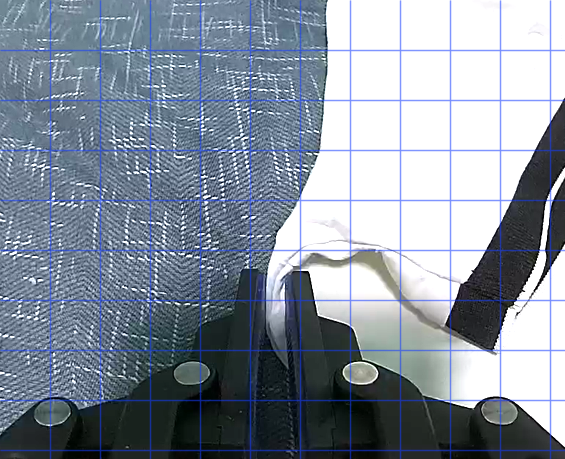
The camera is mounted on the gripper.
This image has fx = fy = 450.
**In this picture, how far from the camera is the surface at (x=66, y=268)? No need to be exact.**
5 in.

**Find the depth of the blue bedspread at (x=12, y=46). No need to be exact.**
6 in.

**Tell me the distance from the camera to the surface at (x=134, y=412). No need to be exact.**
3 in.

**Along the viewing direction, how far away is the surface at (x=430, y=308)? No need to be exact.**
5 in.

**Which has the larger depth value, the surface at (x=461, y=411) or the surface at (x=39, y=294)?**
The surface at (x=39, y=294).

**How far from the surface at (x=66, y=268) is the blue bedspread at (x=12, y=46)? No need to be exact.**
4 in.

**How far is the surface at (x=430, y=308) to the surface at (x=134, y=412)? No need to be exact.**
4 in.

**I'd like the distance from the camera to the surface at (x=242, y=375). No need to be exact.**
3 in.

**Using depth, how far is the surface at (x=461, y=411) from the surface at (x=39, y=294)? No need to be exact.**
5 in.

